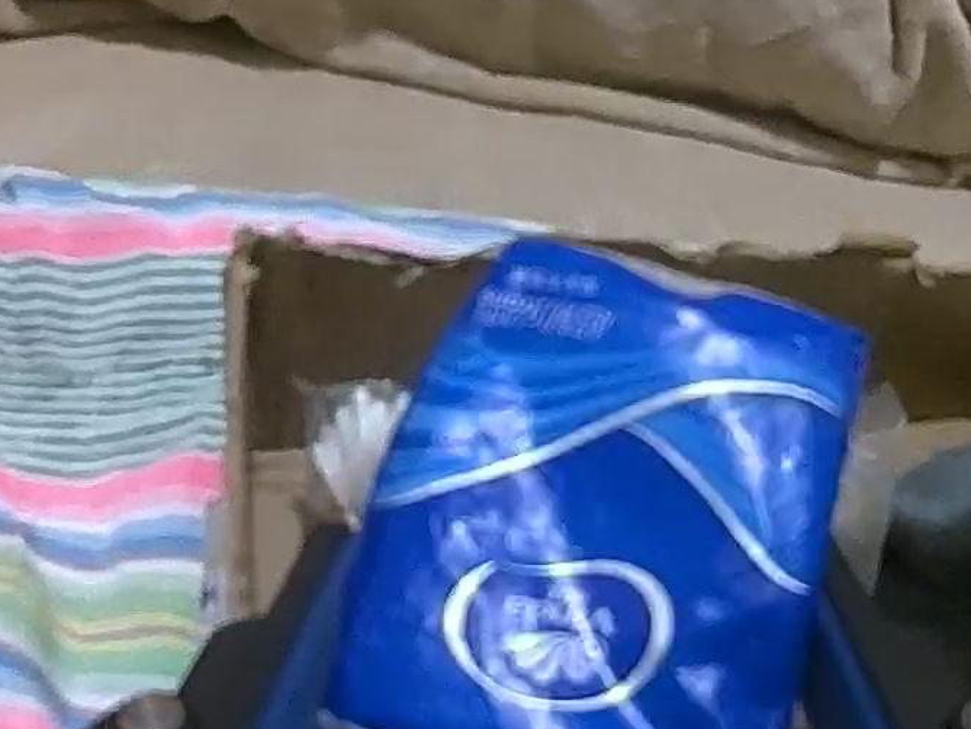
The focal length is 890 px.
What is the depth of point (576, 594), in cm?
9.9
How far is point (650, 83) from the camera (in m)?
0.434
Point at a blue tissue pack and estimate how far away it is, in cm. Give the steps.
Position in the image: (603, 580)
Edges: (374, 482), (817, 600)
Size in pixels = √((817 - 374)² + (600 - 482)²) = 458 px
Physical size ≈ 5.6 cm
Depth = focal length × physical size / size in pixels = 890 × 5.6 / 458 = 10.9 cm
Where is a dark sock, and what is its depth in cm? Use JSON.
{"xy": [965, 522], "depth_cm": 20.1}
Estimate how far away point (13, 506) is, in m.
0.200
